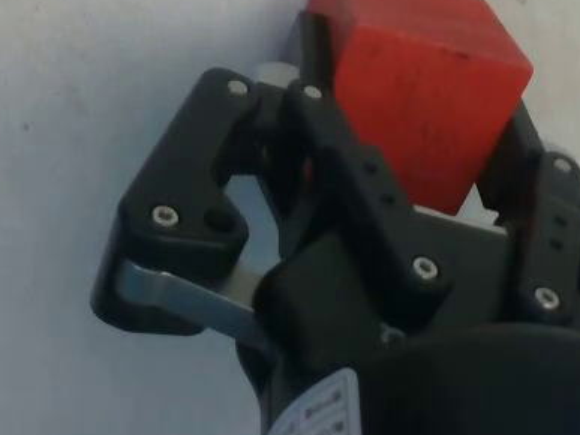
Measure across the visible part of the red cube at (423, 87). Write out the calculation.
True size ≈ 5.8 cm
Opposite edges: (302, 27), (504, 128)
Size in pixels = √((504 − 302)² + (128 − 27)²) = 226 px
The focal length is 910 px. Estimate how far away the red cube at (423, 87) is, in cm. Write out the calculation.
Distance from the camera = focal length × true size ÷ size in pixels = 910 × 5.8 ÷ 226 = 23.4 cm
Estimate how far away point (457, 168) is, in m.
0.23
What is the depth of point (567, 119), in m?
0.30
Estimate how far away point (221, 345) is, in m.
0.34
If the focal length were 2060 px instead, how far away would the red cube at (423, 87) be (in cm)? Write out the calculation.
Distance from the camera = focal length × true size ÷ size in pixels = 2060 × 5.8 ÷ 226 = 52.9 cm
